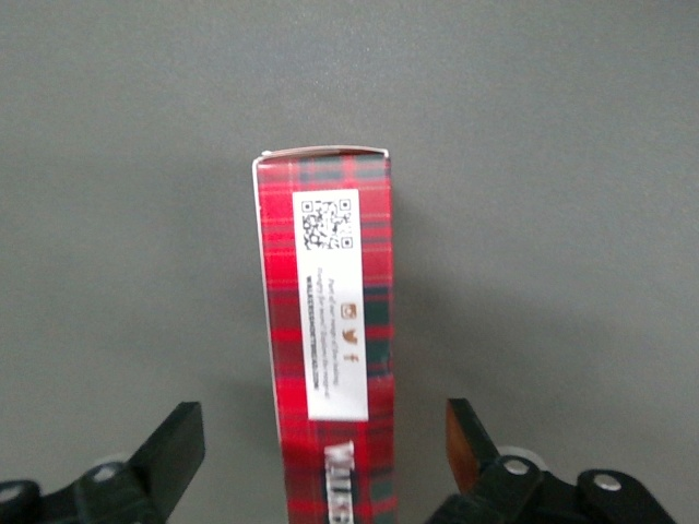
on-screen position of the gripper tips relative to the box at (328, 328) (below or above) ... below
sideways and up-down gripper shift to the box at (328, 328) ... right by 4 mm, up by 36 mm
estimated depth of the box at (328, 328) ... 140 mm
